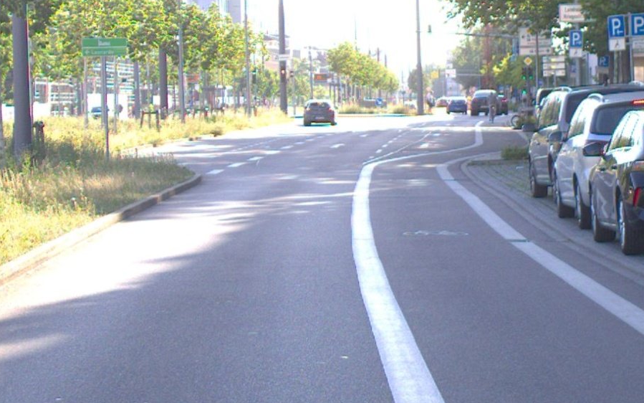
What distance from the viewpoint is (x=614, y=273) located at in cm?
2262

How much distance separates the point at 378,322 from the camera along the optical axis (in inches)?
692

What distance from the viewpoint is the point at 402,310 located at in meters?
18.6

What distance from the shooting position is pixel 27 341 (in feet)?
53.3

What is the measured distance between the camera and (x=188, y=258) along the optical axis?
2521cm

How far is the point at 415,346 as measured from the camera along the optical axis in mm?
15761

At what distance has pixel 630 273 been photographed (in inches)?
893
